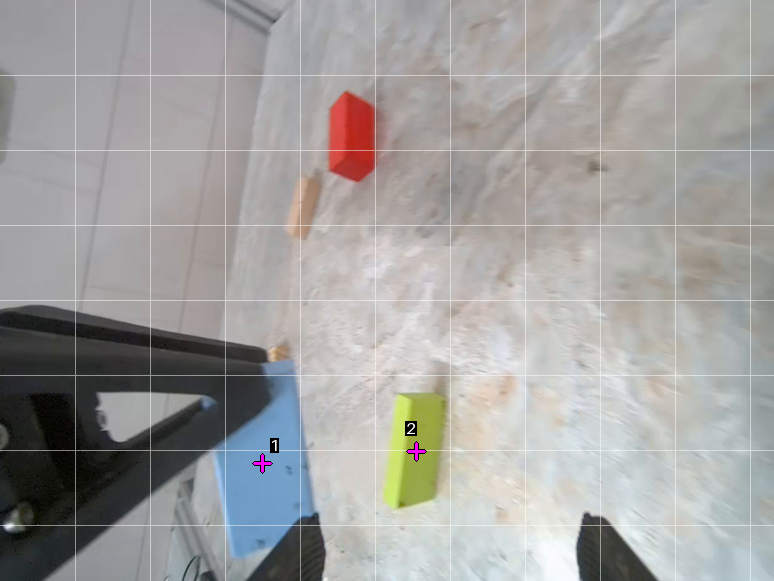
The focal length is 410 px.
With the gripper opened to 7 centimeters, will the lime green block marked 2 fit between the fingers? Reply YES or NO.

YES

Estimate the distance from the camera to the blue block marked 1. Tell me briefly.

Around 14.2 centimeters.

